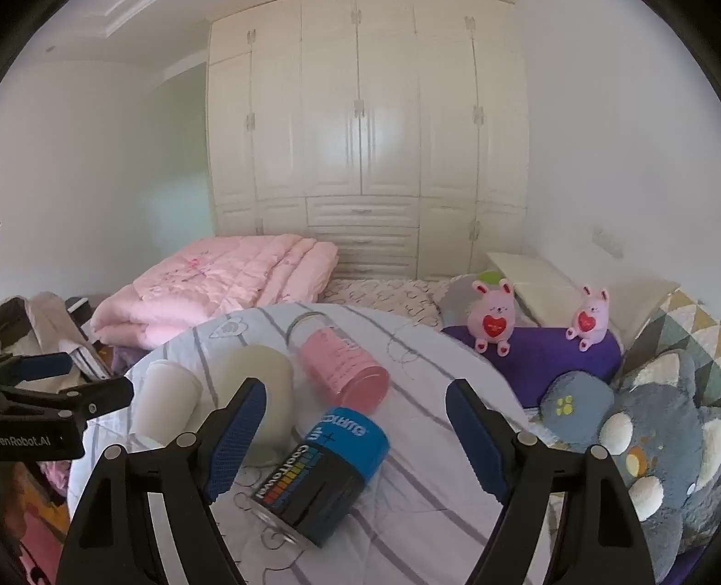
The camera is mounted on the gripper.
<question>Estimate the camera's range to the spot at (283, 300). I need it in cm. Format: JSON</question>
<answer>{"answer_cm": 102.9}</answer>
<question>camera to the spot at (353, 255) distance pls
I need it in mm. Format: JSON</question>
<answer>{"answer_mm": 2030}</answer>
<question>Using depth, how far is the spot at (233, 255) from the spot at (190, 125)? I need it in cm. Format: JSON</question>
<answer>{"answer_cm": 262.8}</answer>
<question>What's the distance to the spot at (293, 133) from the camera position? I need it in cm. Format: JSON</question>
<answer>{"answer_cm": 170.8}</answer>
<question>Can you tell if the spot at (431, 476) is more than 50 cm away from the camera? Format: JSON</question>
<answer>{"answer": false}</answer>
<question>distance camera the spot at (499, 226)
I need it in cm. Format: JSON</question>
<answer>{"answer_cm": 180.4}</answer>
